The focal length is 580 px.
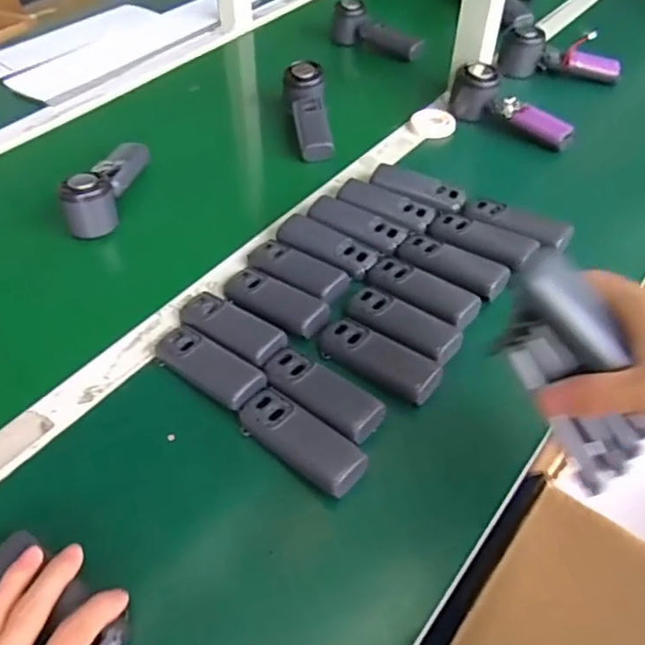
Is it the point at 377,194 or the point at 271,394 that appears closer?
the point at 271,394

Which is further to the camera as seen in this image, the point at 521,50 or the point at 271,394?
the point at 521,50

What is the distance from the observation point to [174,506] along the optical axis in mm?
485

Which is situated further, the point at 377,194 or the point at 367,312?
the point at 377,194

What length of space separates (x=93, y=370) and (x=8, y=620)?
22.0cm

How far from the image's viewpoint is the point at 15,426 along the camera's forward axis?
1.486ft

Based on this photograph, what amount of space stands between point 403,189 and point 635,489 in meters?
0.361

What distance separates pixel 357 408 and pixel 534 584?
0.178 meters

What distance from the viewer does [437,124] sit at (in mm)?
764

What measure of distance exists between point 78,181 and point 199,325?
0.728ft

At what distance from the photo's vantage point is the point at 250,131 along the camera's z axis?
3.695 feet

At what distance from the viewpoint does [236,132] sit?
112.4cm

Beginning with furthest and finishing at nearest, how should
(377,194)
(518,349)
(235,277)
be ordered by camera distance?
(377,194) → (235,277) → (518,349)

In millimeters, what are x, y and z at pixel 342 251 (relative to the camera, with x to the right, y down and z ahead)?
(19, -70, 584)

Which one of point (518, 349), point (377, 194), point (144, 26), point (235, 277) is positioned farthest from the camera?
point (144, 26)

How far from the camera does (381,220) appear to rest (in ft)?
2.024

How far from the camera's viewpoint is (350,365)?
496 millimetres

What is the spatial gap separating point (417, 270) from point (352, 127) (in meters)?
0.586

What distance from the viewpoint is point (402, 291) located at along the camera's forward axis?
0.550m

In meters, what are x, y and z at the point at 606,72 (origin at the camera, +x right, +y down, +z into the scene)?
(0.383, -0.339, 0.836)

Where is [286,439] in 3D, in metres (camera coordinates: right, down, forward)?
(-0.027, 0.087, 0.433)

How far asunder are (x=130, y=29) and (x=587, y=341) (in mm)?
953

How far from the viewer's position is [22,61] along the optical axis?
0.906m
